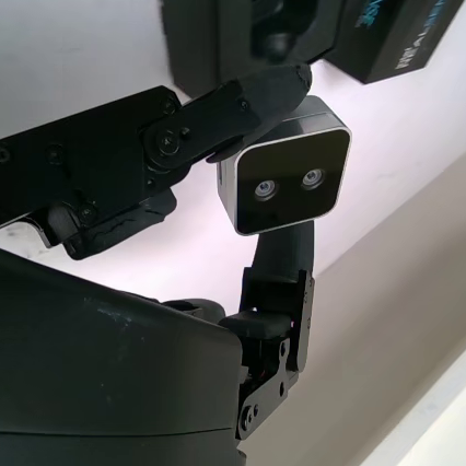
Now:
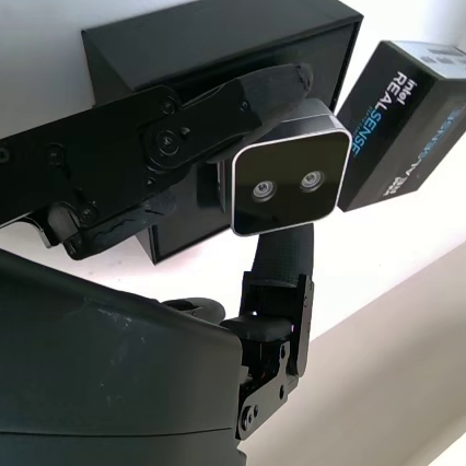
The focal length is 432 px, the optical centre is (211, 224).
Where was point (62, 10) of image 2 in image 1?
out of view
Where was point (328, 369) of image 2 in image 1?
[340, 299]
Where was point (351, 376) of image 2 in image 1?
[363, 304]
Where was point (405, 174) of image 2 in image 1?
[414, 45]
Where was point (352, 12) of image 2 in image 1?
out of view
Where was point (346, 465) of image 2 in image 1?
[366, 384]
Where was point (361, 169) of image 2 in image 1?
[375, 38]
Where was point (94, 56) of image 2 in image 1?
out of view
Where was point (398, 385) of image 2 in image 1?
[408, 307]
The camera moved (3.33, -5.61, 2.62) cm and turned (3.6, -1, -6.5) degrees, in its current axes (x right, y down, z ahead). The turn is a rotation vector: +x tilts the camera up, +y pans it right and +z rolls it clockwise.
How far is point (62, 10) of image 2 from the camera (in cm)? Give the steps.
In image 1: out of view, so can't triangulate
Depth: about 12.6 cm
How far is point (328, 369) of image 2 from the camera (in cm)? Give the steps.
In image 1: (340, 299)
Lens distortion: small
Without the rotation = (340, 299) rotated by (-3.6, 1, 6.5) degrees = (339, 343)
Parallax in y = 343 - 369 = -26 px
Pixels from centre = 343 - 224 = 119 px
Depth = (focal length * move down - pixels from centre * move ahead) / parallax = (432 * (-5.61) - 119 * 2.62) / (-26) = (-2423.52 - 311.78) / (-26) = -2735.3 / (-26) = 105.2 cm
